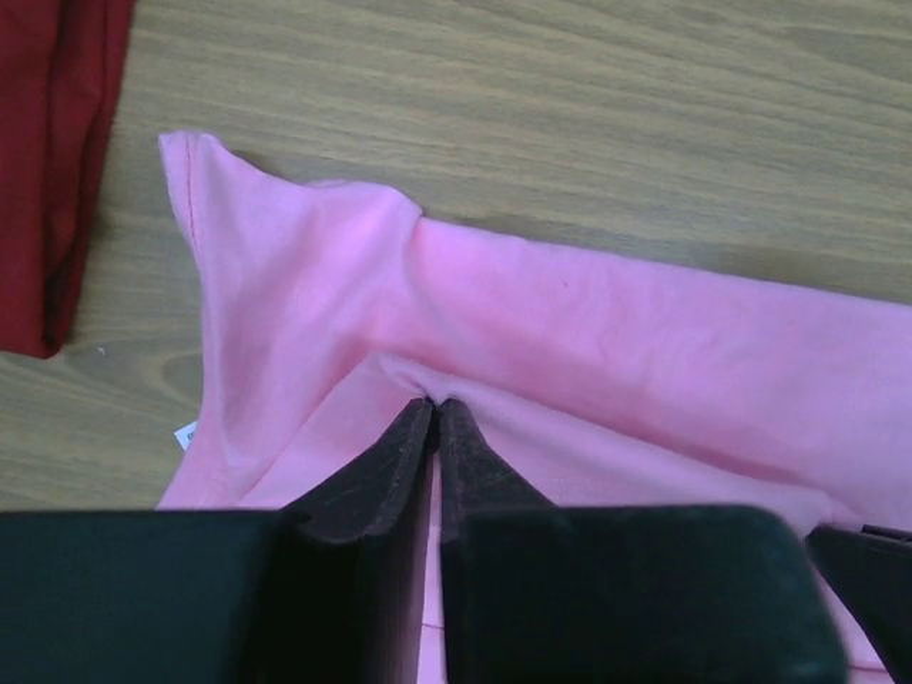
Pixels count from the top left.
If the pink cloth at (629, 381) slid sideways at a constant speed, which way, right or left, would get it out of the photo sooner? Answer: right
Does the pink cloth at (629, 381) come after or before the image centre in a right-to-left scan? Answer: before
